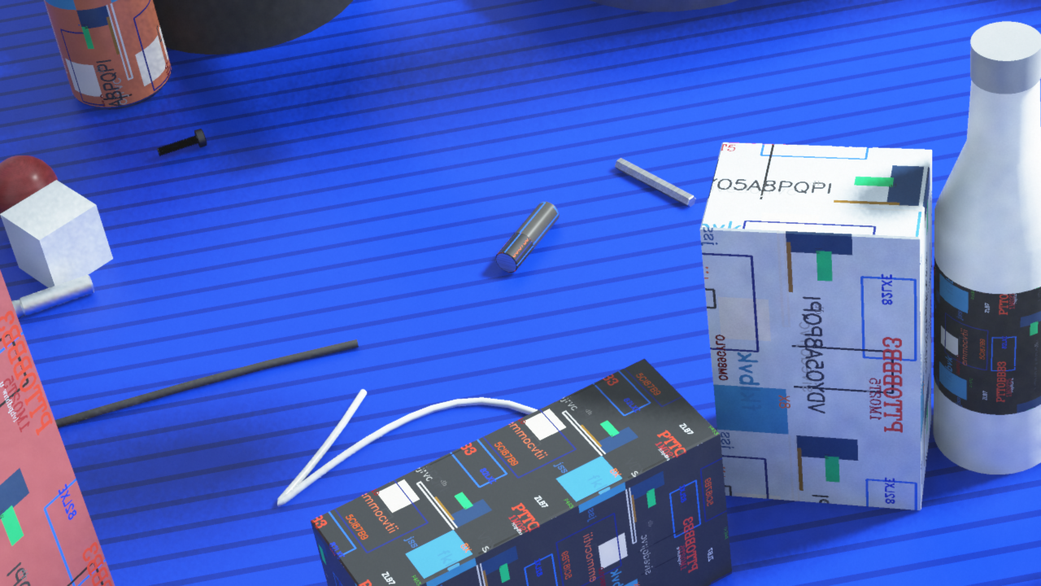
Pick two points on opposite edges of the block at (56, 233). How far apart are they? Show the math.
Actual span ≈ 5.6 cm
Endpoints: (41, 190), (72, 279)
Span in the image = √((72 − 41)² + (279 − 190)²) = 94 px
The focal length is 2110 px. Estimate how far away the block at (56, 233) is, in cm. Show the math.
Distance = focal length × actual span ÷ span in the image = 2110 × 5.6 ÷ 94 = 125.7 cm
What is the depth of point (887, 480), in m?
1.001
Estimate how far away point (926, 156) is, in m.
0.945
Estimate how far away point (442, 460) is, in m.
0.943
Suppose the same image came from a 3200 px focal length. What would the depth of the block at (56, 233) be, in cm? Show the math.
Distance = focal length × actual span ÷ span in the image = 3200 × 5.6 ÷ 94 = 190.6 cm
